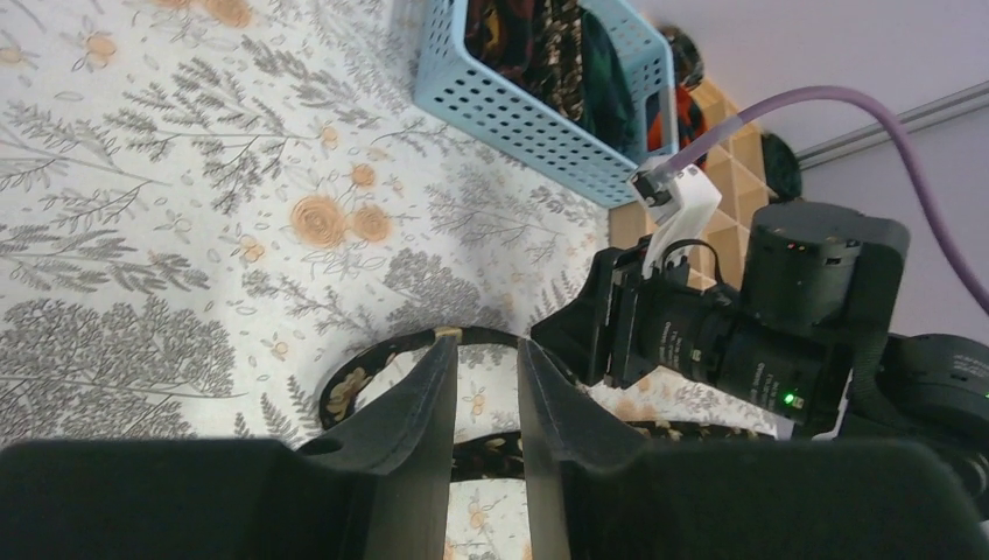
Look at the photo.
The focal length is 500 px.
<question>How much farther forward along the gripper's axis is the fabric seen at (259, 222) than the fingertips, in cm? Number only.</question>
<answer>16.1</answer>
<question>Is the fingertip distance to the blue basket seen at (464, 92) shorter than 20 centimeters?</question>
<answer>No.</answer>
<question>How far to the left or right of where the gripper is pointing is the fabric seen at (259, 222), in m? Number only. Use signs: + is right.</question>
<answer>-0.154</answer>
